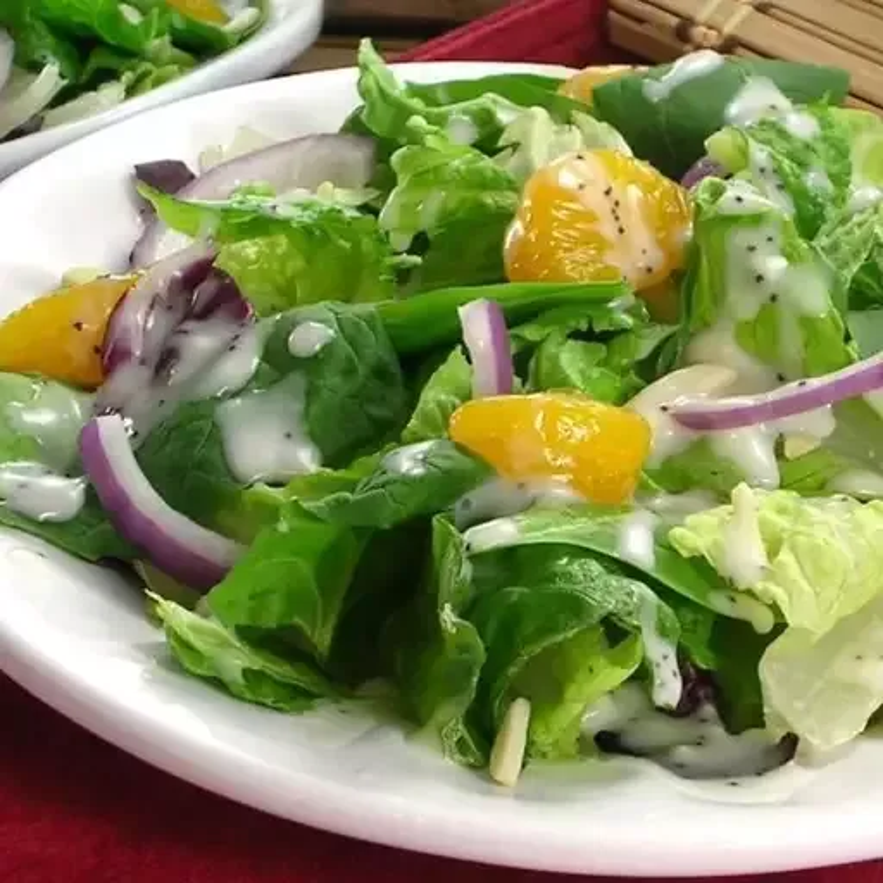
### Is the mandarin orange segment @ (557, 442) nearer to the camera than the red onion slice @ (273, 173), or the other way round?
The mandarin orange segment is nearer.

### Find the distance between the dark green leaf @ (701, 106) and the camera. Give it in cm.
About 54.5 cm.

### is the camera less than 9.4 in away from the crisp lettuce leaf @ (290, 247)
No.

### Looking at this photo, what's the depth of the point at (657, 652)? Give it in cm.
Looks like 41.8 cm.

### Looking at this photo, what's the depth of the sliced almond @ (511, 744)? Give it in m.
It's 0.409 m away.

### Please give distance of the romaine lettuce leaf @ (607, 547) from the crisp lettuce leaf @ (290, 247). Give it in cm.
Somewhere around 10.9 cm.

